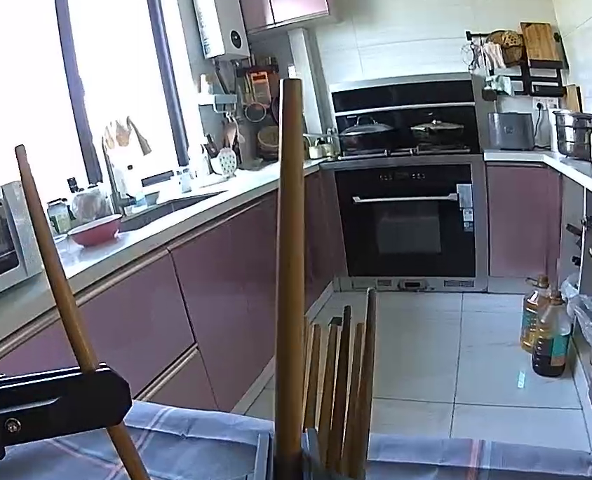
<question>How far back from the lens is the spot at pixel (x=332, y=363)?</question>
<answer>Approximately 0.19 m</answer>
<question>How far off is the spot at pixel (x=66, y=375) from whoever took this picture?</question>
<answer>Approximately 0.11 m</answer>
<question>What's the depth of the spot at pixel (x=88, y=43) in this frame?</question>
<answer>Approximately 1.77 m</answer>
<question>quick q: the spot at pixel (x=180, y=62) under 4 m from the cam?</question>
<answer>Yes</answer>
<question>What's the distance to the spot at pixel (x=586, y=274) from the camera position?</question>
<answer>Approximately 1.39 m</answer>
<question>Could you estimate how far the spot at pixel (x=506, y=286) is from the camera?</question>
<answer>Approximately 2.21 m</answer>
<question>What distance separates the spot at pixel (x=332, y=363) from the spot at pixel (x=66, y=375)?</question>
<answer>Approximately 0.12 m</answer>
